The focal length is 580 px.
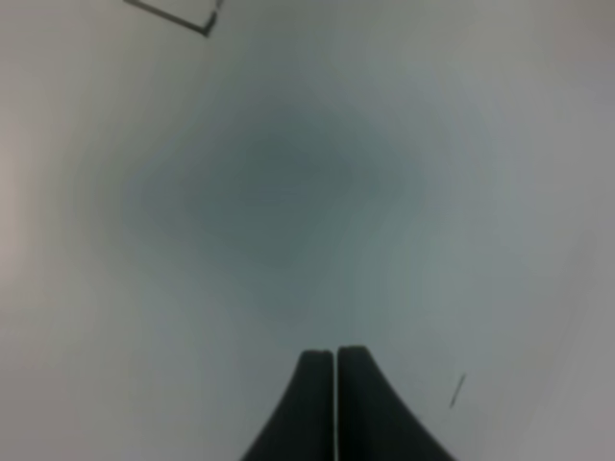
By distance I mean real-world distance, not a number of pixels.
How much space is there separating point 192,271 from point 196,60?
3.70 inches

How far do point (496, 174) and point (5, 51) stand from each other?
0.787ft

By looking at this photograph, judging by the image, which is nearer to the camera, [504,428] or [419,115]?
[419,115]

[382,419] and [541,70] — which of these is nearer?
[382,419]

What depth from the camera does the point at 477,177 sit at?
0.315 meters

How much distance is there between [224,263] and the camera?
27.5cm

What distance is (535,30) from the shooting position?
309mm

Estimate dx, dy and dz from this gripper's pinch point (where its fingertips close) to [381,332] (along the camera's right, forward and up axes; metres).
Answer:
(0.036, 0.194, -0.025)

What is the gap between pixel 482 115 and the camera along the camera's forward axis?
1.012ft

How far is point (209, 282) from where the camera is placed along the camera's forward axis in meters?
0.274

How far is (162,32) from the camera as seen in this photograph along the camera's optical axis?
246 mm

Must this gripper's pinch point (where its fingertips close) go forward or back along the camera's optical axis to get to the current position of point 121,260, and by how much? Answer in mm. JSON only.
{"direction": "forward", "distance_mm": 138}

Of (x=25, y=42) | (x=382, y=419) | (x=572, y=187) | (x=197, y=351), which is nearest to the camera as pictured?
(x=382, y=419)

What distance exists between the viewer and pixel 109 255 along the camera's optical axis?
25.6cm

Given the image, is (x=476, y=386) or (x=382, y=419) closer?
(x=382, y=419)

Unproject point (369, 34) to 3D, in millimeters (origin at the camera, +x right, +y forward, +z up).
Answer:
(28, 278, 93)

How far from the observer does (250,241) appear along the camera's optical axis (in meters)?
0.277

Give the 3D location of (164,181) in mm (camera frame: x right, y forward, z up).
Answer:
(-64, 258, 22)

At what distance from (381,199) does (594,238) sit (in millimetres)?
146

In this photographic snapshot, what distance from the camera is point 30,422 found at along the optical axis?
259 millimetres

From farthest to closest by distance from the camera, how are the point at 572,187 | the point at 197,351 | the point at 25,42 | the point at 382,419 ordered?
1. the point at 572,187
2. the point at 197,351
3. the point at 25,42
4. the point at 382,419

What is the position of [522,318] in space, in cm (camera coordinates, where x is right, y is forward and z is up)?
(12.5, 34.7, -5.1)

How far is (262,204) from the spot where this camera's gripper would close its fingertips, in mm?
163

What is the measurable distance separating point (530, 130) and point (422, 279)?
101 millimetres

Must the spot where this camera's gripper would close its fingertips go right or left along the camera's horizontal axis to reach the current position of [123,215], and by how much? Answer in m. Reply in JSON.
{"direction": "left", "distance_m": 0.083}

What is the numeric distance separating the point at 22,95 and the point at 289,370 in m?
0.175

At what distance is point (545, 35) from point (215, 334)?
0.756 ft
